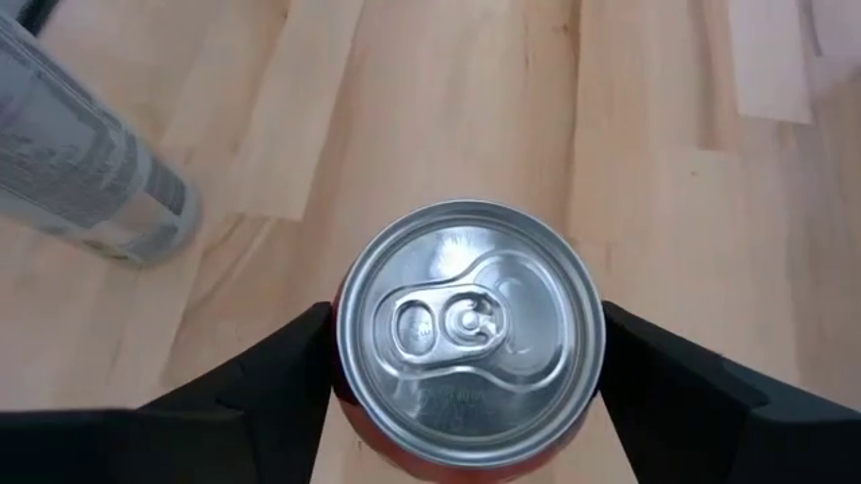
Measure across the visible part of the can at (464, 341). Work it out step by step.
Real span ≈ 5.2 cm
Opposite edges: (337, 341), (604, 341)
Apparent span = 604 - 337 = 267 px
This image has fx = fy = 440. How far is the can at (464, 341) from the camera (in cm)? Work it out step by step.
Depth = focal length · real span / apparent span = 440 · 5.2 / 267 = 8.6 cm
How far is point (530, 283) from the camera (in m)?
0.090
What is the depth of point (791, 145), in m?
0.242
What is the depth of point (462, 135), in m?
0.248
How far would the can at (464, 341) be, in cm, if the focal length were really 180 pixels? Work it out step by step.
Depth = focal length · real span / apparent span = 180 · 5.2 / 267 = 3.5 cm
